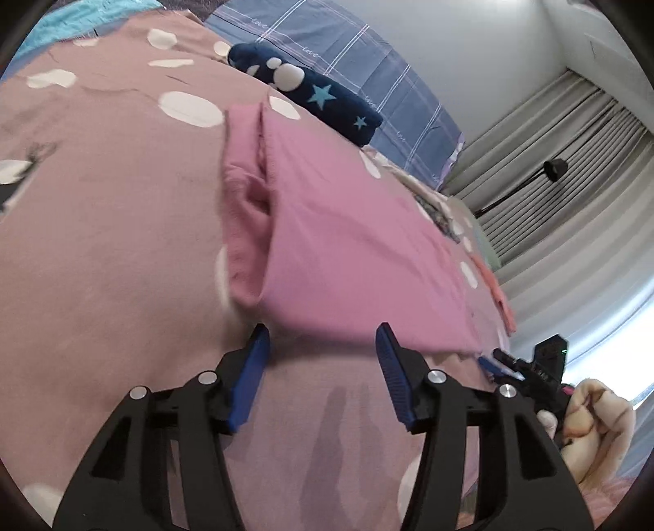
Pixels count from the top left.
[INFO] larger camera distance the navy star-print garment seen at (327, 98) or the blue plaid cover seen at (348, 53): the blue plaid cover
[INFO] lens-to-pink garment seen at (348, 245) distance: 19.8 centimeters
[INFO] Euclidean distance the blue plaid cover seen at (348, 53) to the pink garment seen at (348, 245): 105.9 centimeters
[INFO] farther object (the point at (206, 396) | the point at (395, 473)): the point at (395, 473)
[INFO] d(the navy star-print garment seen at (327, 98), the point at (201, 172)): 37.5 centimeters
